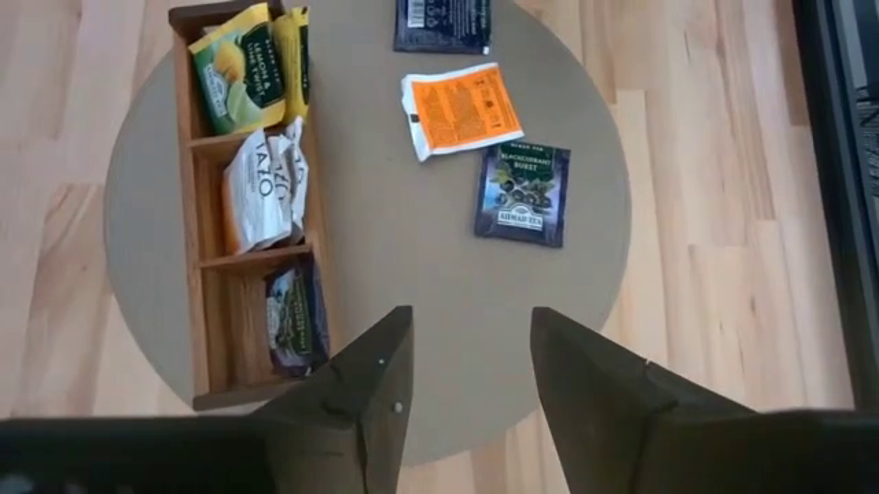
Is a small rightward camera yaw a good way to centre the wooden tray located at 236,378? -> No
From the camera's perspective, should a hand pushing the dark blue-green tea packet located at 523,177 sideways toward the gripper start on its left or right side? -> Right
